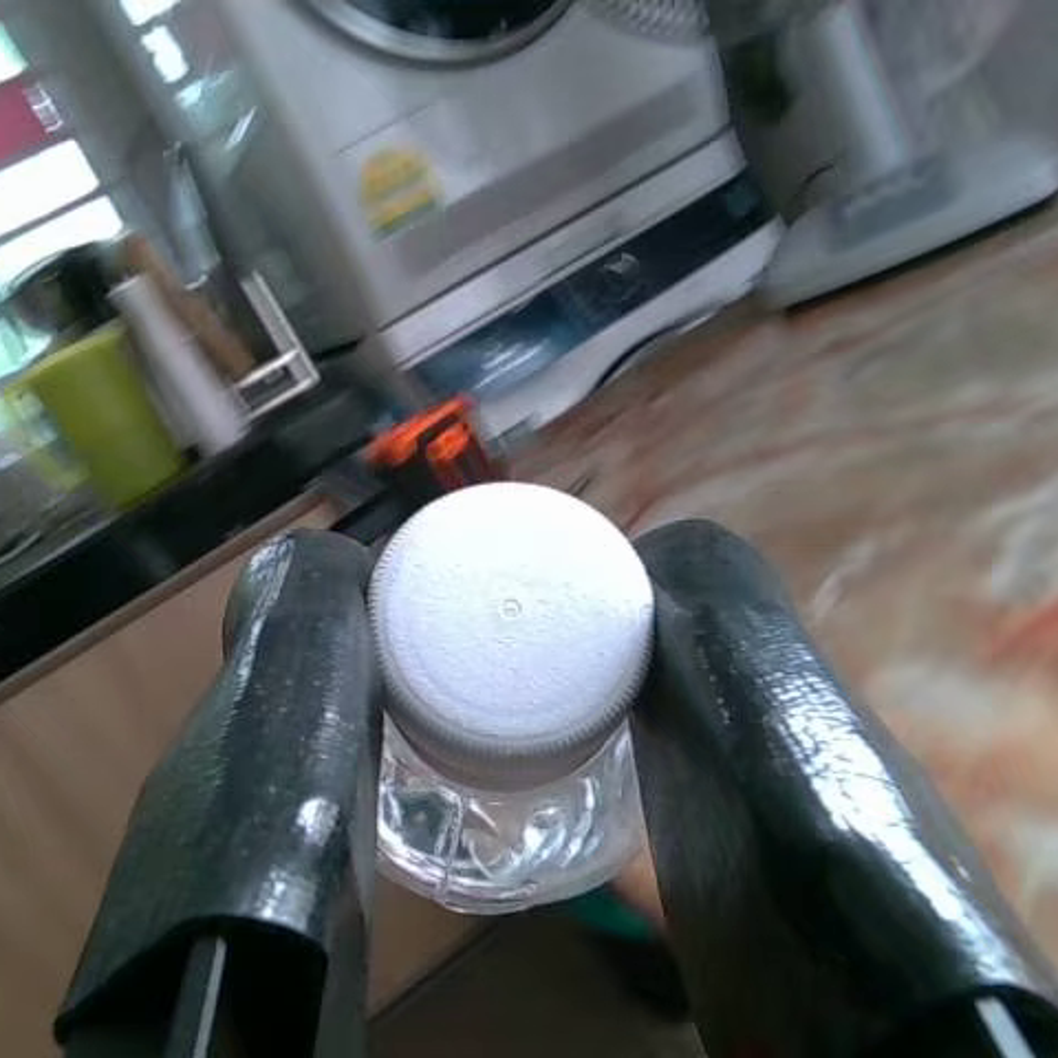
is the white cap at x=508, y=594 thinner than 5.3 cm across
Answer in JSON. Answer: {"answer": true}
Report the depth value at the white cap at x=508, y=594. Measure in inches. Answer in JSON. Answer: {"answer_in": 3.5}
